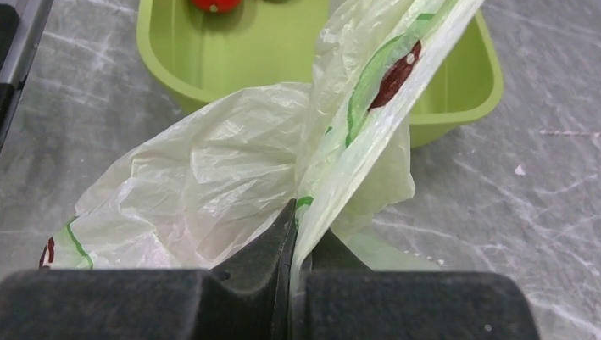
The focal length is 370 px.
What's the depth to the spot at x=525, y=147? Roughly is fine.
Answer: Roughly 36 cm.
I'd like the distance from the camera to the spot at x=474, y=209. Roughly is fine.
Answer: Looks like 31 cm.
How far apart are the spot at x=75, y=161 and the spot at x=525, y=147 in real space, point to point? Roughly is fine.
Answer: Roughly 40 cm in a straight line.
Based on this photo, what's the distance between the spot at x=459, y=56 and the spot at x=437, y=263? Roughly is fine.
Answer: They're about 19 cm apart.
